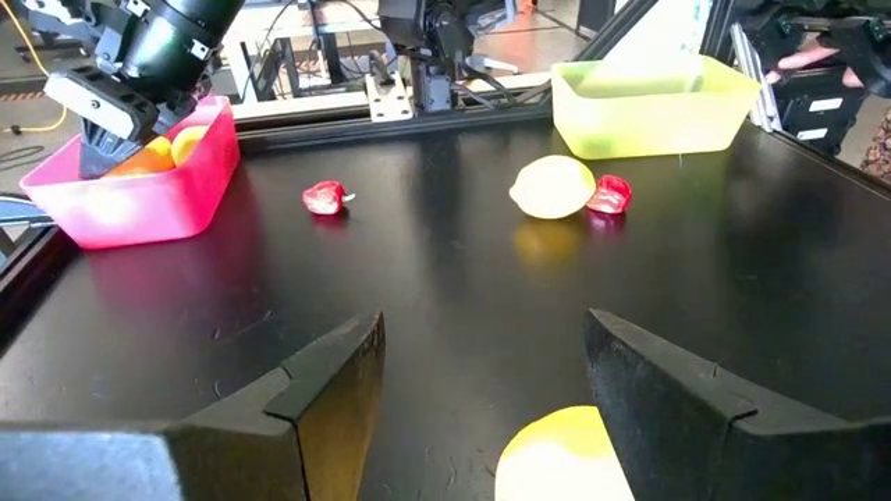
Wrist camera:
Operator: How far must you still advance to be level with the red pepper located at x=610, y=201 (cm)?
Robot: 28.0 cm
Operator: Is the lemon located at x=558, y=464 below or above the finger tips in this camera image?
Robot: below
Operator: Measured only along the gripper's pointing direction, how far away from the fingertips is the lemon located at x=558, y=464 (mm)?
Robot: 36 mm
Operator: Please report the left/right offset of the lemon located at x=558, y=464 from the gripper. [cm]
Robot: right 3.2 cm
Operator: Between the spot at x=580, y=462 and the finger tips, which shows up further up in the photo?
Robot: the finger tips
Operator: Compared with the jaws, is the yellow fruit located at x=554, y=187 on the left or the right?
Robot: right
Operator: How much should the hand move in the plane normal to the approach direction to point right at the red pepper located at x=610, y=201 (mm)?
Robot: right 126 mm; down 33 mm
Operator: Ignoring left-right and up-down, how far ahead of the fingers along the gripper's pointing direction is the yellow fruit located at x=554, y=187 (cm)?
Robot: 26.9 cm
